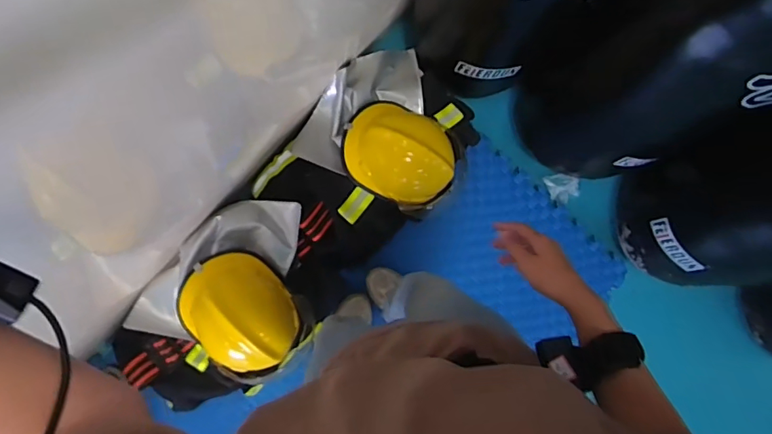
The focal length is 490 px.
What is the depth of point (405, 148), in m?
1.19
